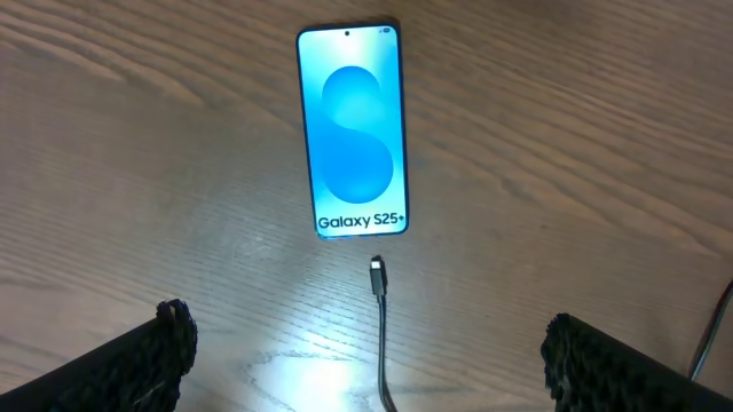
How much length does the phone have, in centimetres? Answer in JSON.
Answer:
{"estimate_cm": 15.4}
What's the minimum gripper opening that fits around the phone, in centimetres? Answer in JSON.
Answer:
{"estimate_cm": 7.4}
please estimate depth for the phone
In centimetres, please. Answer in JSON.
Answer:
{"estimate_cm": 26.6}
